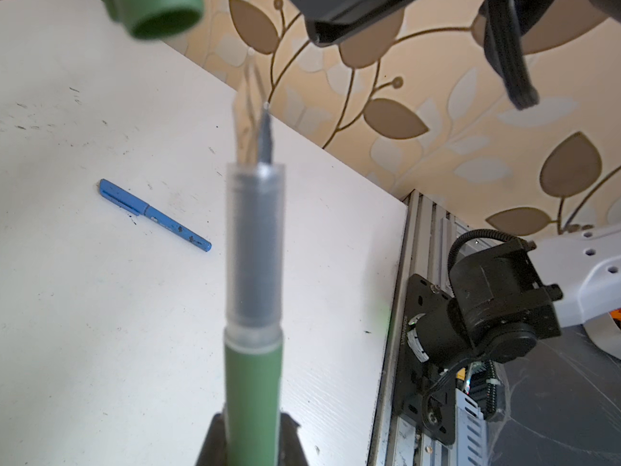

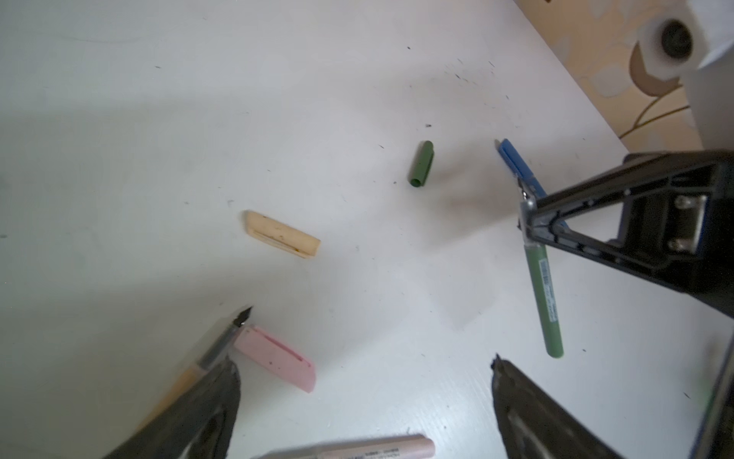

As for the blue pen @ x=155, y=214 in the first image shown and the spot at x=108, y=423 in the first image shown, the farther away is the blue pen @ x=155, y=214 in the first image shown.
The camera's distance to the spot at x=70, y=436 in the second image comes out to 132 mm.
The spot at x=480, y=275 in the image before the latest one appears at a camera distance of 351 mm.
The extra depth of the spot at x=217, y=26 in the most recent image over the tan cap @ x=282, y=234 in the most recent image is 67 mm.
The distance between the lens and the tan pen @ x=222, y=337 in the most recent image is 163 mm.
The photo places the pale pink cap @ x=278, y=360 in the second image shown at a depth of 170 mm.
